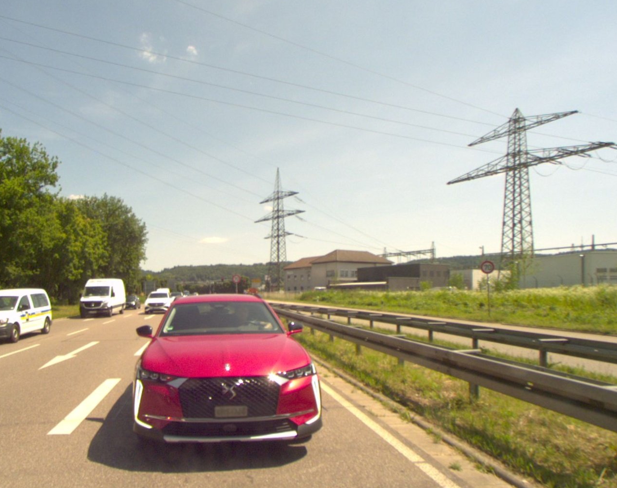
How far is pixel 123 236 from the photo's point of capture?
180 feet

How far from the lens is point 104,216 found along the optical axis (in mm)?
50649

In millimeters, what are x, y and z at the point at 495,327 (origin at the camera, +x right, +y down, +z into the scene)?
(8673, 4210, 24123)

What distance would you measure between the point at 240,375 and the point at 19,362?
8.59 m

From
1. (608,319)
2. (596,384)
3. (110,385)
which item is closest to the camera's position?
(110,385)

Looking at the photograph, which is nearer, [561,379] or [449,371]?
[449,371]

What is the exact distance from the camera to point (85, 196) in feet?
171

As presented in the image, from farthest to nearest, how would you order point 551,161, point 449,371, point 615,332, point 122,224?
point 551,161 > point 122,224 > point 615,332 > point 449,371

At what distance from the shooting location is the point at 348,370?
8.42 metres

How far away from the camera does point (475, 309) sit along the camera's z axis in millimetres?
32575

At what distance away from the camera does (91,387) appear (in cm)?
692

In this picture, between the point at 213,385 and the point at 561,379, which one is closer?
the point at 213,385

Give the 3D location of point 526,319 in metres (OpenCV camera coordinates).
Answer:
(10.46, 3.98, 25.30)

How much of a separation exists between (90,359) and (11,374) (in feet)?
6.79

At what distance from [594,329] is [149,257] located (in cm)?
6371

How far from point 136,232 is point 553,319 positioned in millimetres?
42128

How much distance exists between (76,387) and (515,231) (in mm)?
64239

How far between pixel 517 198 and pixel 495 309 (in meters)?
36.6

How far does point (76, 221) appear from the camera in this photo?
1267 inches

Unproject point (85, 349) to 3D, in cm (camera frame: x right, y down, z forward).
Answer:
(-656, 303, 1157)

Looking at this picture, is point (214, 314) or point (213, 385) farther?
point (214, 314)

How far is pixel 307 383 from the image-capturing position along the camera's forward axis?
3989 millimetres

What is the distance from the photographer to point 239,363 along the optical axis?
4093 mm
